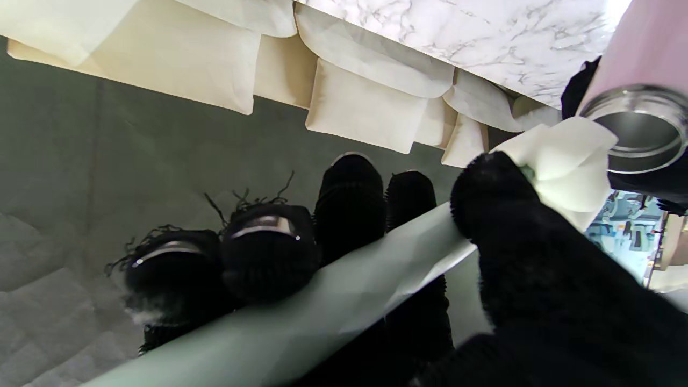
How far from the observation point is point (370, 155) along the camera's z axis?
740mm

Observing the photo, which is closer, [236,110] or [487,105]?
[236,110]

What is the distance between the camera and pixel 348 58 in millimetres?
633

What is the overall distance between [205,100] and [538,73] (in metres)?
0.62

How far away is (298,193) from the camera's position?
2.151 ft

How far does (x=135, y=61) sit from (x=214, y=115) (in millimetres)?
135

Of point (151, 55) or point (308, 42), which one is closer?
point (151, 55)

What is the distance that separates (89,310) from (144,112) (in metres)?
0.33

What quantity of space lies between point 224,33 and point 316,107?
21.8cm

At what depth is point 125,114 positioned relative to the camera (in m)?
0.45

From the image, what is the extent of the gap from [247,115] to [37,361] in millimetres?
511

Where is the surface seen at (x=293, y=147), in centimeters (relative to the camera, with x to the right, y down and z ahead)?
(-9.3, -10.6, 63.0)

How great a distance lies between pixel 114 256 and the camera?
1.546 ft

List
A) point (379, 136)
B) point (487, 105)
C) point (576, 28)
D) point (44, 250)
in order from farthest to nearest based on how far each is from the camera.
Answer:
point (487, 105) > point (379, 136) > point (44, 250) > point (576, 28)

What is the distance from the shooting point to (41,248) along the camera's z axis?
1.375 feet

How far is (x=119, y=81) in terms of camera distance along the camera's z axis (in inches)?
17.24

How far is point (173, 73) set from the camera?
478 mm

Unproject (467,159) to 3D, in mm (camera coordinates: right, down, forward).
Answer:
(392, -112, 880)

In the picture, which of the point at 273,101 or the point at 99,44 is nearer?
the point at 99,44

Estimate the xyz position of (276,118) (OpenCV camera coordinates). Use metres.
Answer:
(-0.122, -0.160, 0.597)

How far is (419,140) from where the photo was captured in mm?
795

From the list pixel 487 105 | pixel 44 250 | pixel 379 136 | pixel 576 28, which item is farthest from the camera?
pixel 487 105

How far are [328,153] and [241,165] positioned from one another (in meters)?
0.20
